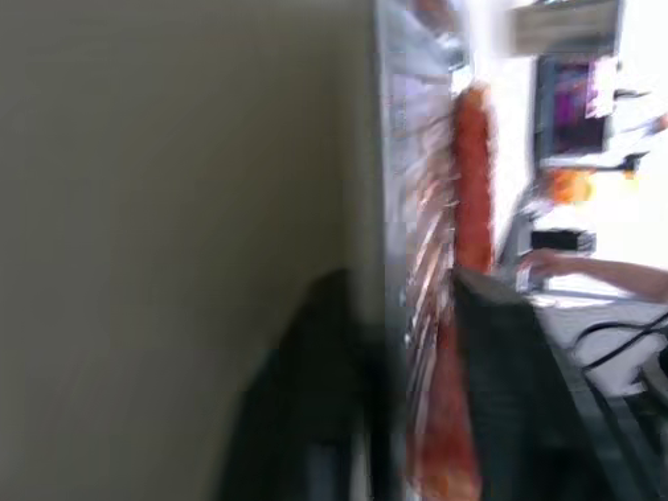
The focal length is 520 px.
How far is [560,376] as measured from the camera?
6.5 centimetres

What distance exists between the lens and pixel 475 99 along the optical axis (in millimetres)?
194

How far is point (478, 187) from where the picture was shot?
0.188 m

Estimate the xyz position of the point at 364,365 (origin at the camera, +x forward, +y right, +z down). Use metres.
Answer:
(0.070, 0.004, 0.015)

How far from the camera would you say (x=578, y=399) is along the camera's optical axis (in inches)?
2.49

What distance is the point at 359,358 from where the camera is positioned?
2.69 inches

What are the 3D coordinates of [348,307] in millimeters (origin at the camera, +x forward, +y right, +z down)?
(71, 2, 8)

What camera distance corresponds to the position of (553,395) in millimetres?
64

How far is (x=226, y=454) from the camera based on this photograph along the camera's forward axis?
0.063 meters

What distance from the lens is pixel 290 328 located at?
0.227 ft

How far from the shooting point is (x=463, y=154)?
187 mm
